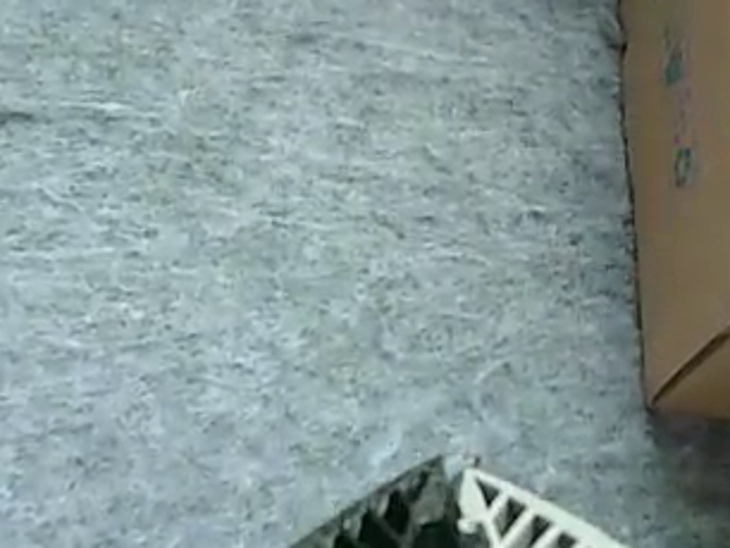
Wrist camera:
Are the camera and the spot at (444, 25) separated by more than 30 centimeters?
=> no
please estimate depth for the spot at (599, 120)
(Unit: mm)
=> 227 millimeters
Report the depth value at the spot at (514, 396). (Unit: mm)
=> 193 millimeters
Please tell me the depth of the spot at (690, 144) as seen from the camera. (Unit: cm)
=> 18.8 centimeters
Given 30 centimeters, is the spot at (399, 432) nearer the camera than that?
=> yes
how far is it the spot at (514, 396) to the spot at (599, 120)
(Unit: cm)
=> 6.9 centimeters
